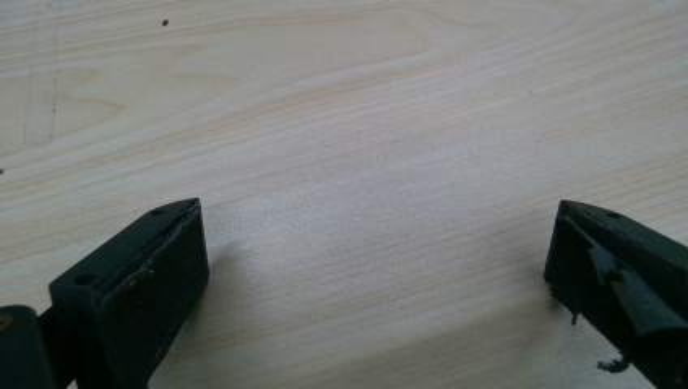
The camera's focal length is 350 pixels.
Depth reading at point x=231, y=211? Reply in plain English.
The depth is 11.1 cm.

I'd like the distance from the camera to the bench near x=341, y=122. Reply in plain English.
That's 12.5 cm.

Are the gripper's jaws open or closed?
The jaws are open, with a wide gap between them.

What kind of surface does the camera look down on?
It looks down on a pale surface with a wood-grain pattern.

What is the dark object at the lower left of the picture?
It is a black gripper finger.

